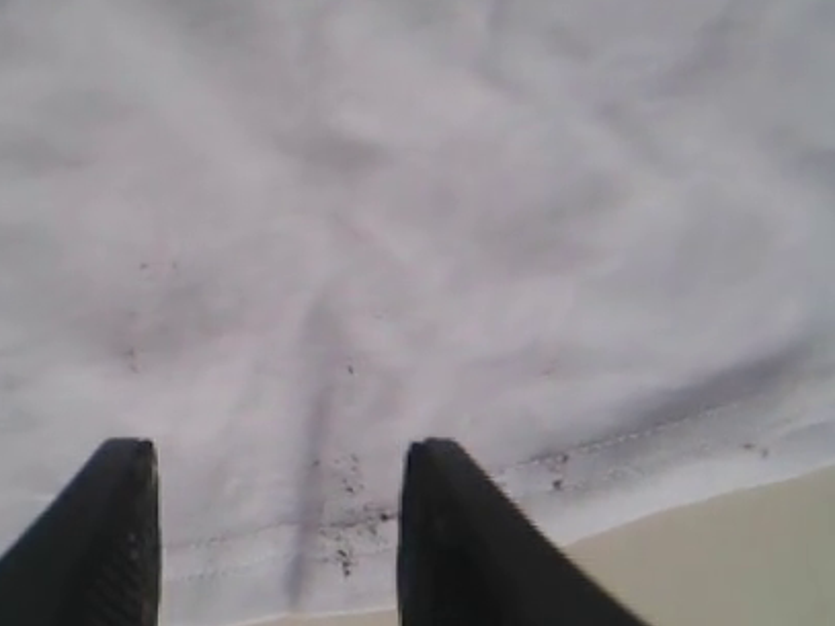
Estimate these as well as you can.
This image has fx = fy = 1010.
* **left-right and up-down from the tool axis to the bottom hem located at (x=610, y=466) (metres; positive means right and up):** (0.07, -0.05)
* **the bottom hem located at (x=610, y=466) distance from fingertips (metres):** 0.13
